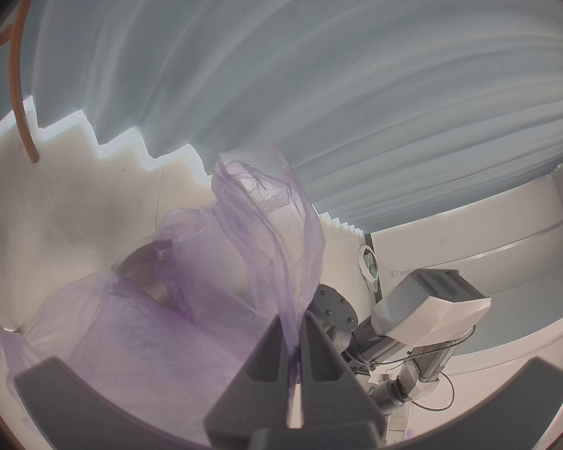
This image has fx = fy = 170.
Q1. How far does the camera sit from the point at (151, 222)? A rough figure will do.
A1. 44 centimetres

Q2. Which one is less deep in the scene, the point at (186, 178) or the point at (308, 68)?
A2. the point at (308, 68)

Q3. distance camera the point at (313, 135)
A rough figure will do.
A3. 51 centimetres

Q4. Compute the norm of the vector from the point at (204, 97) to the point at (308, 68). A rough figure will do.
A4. 25 centimetres

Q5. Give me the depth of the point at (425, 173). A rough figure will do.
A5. 70 centimetres

